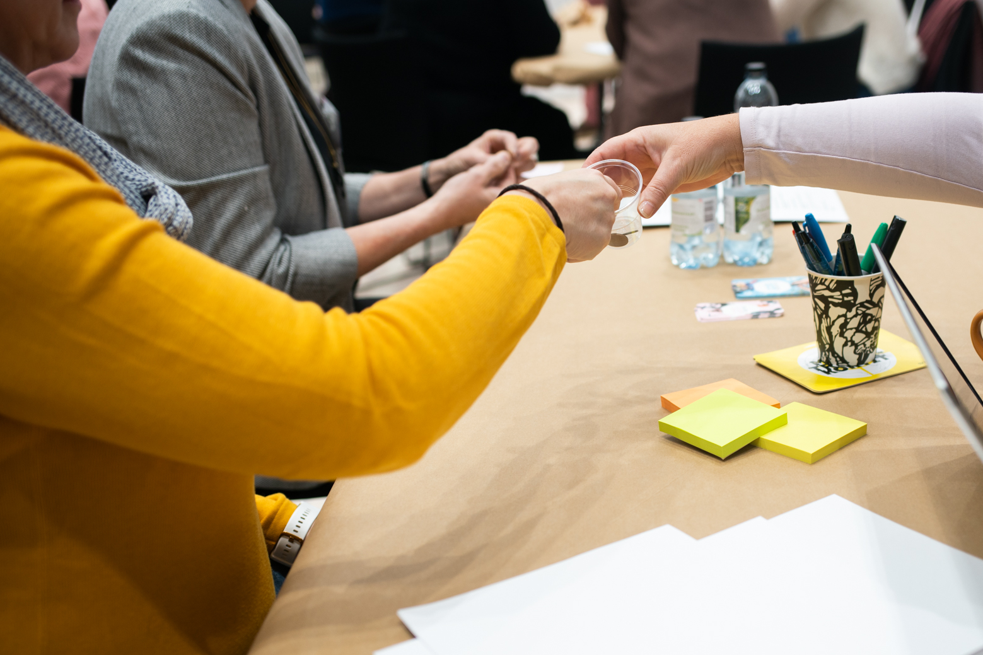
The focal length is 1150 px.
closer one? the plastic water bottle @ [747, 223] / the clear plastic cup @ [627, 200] the clear plastic cup
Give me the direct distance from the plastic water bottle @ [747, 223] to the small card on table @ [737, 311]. approx. 0.181m
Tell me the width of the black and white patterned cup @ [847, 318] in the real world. approx. 0.081m
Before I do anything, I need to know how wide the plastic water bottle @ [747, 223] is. approx. 0.054m
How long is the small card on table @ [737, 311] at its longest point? approx. 0.092m
